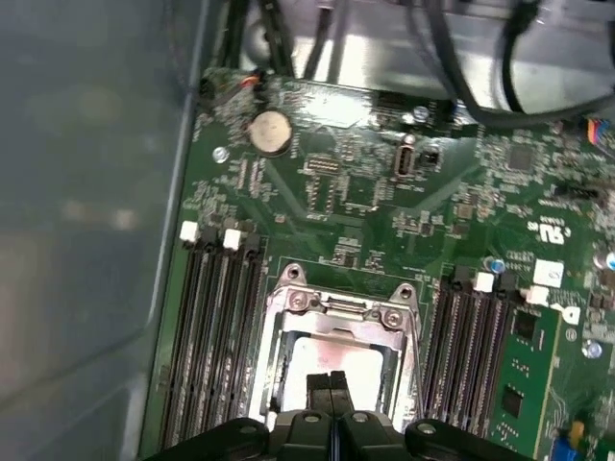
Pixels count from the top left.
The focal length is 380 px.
[request] Which is farther from the spot the photo was taken from, the surface at 35,386 or the surface at 566,270?
[reply] The surface at 566,270
[request] What's the camera depth reading for the cpu cover near 336,311 (centimeters)?
[reply] 18.3 cm
[request] How far away does the surface at 339,282 sit from the point where this was shot (centimeters)?
[reply] 18.9 cm
[request] What's the as-the-crow-flies distance from the cpu cover near 336,311 to the surface at 35,386 (centimeters)?
[reply] 11.9 cm
[request] The surface at 339,282 is how far from the surface at 173,440 (centimeters)?
[reply] 11.7 cm
[request] Judge whether the surface at 269,36 lies more than 10 cm away from the camera. Write 1 for yes and 0 for no.
[reply] 1
[request] depth from camera for the surface at 473,371
In centimeters, please.
[reply] 18.2 cm
[request] distance camera the surface at 173,440
In centimeters, please.
[reply] 19.2 cm
